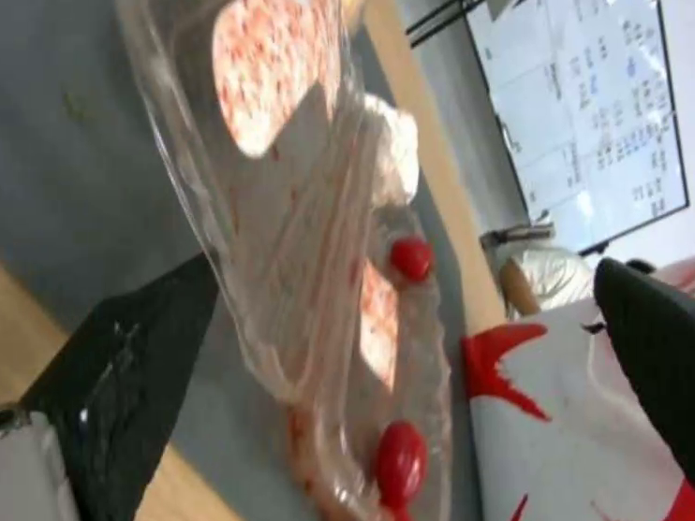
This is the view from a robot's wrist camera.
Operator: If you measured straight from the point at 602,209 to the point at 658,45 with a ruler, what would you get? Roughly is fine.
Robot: About 82 centimetres
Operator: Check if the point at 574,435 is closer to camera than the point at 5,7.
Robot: No
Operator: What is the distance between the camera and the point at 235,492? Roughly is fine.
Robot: About 14 centimetres
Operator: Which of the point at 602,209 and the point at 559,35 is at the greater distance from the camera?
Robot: The point at 602,209
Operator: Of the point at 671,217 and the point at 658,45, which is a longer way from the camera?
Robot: The point at 671,217
